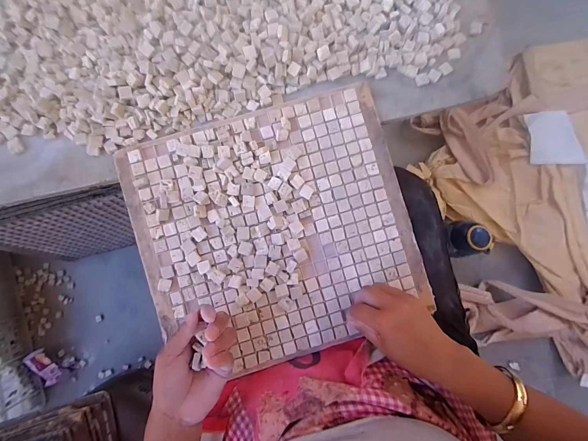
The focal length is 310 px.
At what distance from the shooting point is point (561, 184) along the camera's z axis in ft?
2.88

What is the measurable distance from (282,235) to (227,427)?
0.23m

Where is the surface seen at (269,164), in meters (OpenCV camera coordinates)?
(-0.033, -0.075, 0.401)

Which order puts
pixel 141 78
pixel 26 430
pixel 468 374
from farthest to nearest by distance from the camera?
pixel 26 430 → pixel 141 78 → pixel 468 374

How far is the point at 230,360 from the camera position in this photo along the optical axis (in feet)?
1.11

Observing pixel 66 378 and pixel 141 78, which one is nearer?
pixel 141 78

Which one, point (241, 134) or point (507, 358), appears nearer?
point (241, 134)

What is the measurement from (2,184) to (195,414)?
374 millimetres

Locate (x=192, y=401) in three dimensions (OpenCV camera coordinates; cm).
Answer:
(-10.3, 18.2, 31.3)

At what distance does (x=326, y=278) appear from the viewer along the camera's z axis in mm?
404

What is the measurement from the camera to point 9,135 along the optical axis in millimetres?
384

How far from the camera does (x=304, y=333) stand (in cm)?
40.0

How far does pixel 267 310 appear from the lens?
400mm

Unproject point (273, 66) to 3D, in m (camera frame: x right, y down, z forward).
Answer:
(-0.028, -0.205, 0.397)

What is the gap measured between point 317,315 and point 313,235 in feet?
0.33

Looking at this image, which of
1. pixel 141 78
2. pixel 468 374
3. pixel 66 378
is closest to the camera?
pixel 468 374

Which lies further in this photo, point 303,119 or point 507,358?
point 507,358

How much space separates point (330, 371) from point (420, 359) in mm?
105

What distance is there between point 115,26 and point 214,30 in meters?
0.13

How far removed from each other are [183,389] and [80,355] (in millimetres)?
696

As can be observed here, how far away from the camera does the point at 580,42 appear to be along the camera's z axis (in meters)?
0.91

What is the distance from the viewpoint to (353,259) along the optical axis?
1.324ft

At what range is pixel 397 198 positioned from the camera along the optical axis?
0.41 meters
